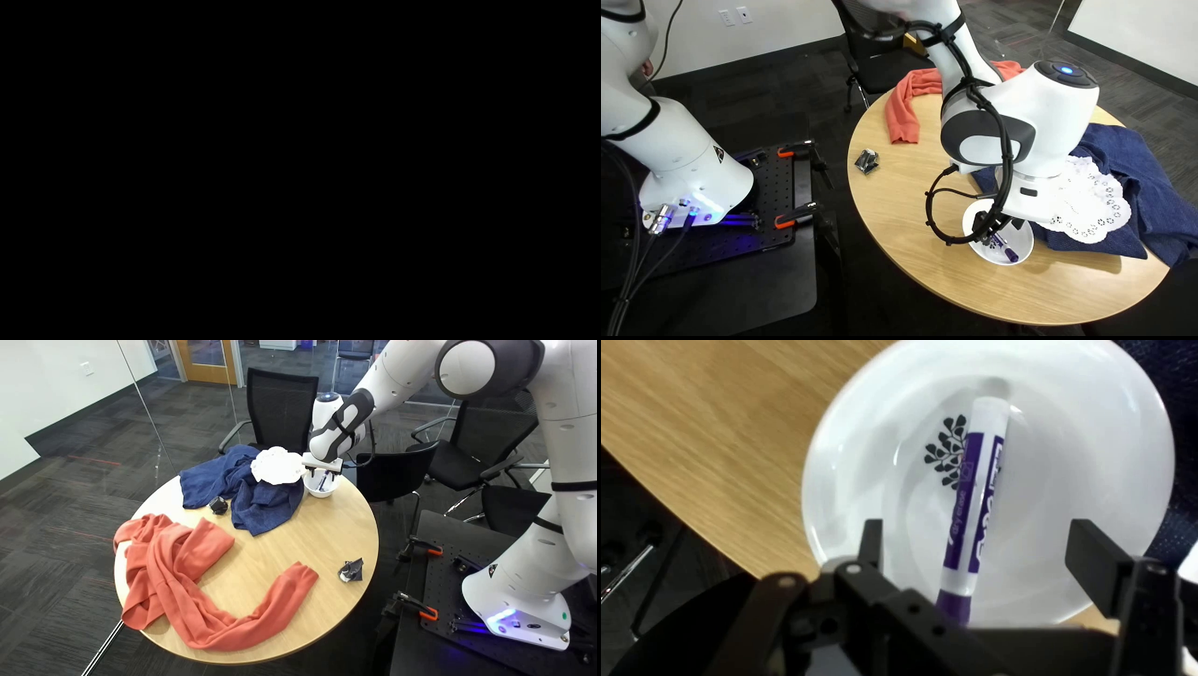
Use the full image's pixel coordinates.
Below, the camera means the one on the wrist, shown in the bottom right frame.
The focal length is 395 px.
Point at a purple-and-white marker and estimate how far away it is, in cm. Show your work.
Location: (972, 510)
Opposite edges: (955, 506), (989, 513)
Span in the image = sqrt((989 - 955)**2 + (513 - 506)**2) = 35 px
Real span ~ 1.5 cm
Distance from the camera = focal length * real span / span in the image = 395 * 1.5 / 35 = 16.9 cm
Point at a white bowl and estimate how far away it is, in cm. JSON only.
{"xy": [1124, 438], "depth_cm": 16.6}
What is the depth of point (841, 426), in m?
0.14
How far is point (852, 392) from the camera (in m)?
0.13
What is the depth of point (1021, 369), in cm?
16.0
